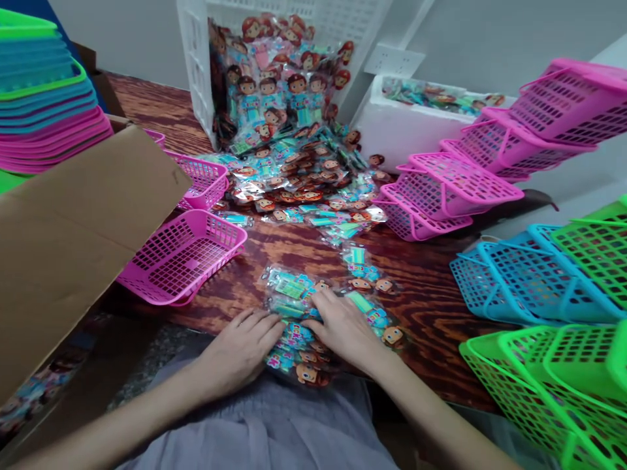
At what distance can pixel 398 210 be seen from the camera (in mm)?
571

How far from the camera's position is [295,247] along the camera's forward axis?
1.586ft

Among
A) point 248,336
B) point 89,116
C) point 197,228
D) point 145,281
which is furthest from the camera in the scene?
point 197,228

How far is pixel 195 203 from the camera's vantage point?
0.383 meters

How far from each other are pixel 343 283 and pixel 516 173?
50.5 cm

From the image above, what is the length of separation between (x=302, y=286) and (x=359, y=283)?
0.417ft

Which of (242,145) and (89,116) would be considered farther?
(242,145)

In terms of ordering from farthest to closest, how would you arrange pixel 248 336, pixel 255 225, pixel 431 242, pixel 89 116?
1. pixel 431 242
2. pixel 255 225
3. pixel 248 336
4. pixel 89 116

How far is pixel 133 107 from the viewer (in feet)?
2.128

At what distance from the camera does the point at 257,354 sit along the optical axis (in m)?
0.259

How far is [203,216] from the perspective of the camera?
362 mm

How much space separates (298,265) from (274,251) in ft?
0.222

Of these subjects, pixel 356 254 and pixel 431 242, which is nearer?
pixel 356 254

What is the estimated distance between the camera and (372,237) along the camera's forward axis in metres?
0.592

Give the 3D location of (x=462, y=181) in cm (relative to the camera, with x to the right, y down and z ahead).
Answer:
(27.9, -13.8, 47.4)

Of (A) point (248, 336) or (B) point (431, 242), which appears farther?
(B) point (431, 242)

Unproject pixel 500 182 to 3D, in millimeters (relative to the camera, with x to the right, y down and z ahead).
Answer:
(365, -141, 512)

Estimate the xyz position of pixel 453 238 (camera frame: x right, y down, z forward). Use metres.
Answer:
(0.387, 0.013, 0.697)

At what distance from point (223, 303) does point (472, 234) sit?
0.746 metres

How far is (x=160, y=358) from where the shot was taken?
70.5 cm

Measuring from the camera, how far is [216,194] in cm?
43.9

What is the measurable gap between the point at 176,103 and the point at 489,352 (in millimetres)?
1350

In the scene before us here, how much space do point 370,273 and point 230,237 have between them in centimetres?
32.5
